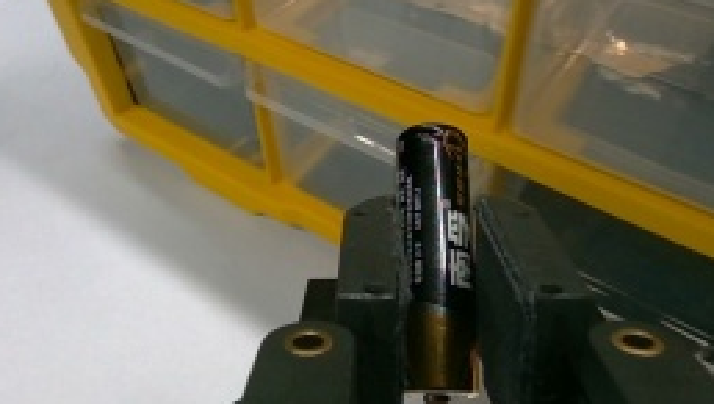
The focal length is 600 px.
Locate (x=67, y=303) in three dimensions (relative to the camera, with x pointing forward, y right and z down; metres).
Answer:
(0.313, -0.148, 0.052)

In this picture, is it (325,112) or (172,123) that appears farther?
(172,123)

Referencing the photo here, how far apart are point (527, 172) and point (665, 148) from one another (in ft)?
0.153

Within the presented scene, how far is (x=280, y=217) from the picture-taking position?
0.328 meters

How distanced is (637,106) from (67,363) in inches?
10.64

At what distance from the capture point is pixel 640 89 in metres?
0.170

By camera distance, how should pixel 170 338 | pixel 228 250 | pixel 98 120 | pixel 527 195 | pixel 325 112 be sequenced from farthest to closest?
pixel 98 120
pixel 228 250
pixel 170 338
pixel 325 112
pixel 527 195

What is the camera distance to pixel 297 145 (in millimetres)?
300

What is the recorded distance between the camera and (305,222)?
32.1cm

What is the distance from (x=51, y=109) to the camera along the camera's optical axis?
422 millimetres

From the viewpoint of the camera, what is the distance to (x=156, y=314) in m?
0.306

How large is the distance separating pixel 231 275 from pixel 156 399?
73mm

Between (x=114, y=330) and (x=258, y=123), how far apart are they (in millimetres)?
125

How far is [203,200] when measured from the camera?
14.07 inches

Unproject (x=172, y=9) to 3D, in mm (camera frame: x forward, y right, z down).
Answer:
(280, -84, -88)

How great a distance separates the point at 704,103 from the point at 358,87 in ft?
0.400

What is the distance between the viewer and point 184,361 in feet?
0.944

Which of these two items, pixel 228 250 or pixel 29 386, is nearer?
pixel 29 386

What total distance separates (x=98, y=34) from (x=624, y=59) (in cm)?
28.4

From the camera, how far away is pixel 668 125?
0.171 meters

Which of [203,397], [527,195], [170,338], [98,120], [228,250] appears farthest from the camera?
[98,120]

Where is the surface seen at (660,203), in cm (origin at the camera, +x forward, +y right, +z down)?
(18.6, 9.6, 0.0)

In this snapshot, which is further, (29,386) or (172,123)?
(172,123)
